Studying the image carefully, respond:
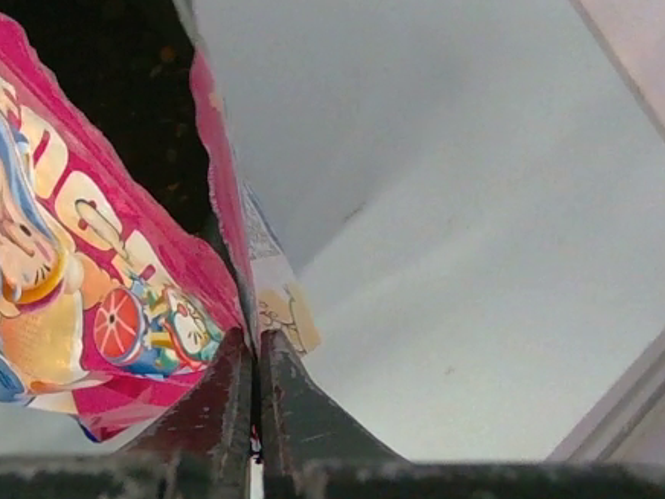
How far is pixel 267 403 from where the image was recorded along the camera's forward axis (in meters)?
0.099

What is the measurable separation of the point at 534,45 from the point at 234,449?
598 mm

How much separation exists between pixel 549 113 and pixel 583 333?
192 mm

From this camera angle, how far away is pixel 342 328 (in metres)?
0.477

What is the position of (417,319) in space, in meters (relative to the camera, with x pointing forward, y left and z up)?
(0.505, -0.062, -0.053)

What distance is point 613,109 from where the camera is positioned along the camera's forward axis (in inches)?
25.07

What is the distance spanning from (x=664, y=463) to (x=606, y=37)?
0.391 meters

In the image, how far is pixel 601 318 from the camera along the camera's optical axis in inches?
22.87

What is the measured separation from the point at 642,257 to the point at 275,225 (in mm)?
348

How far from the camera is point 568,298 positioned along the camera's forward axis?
1.868 ft

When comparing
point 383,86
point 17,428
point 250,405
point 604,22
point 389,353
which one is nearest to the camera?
point 250,405

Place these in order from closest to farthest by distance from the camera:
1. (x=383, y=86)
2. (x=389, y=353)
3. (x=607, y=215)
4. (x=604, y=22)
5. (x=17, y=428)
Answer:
1. (x=17, y=428)
2. (x=389, y=353)
3. (x=383, y=86)
4. (x=607, y=215)
5. (x=604, y=22)

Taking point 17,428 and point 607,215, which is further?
point 607,215

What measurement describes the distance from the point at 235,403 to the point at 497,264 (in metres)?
0.471

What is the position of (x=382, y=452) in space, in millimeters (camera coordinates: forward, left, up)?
(83, -6, -25)

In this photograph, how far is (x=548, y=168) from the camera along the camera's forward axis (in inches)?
23.14

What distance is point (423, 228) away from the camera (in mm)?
523

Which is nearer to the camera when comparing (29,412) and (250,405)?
(250,405)

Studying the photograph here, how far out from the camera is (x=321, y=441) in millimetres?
85

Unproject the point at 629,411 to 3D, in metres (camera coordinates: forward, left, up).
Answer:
(0.587, -0.252, -0.139)

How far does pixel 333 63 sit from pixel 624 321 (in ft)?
1.089

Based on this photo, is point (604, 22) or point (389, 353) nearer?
point (389, 353)

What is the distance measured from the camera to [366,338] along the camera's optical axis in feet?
1.587
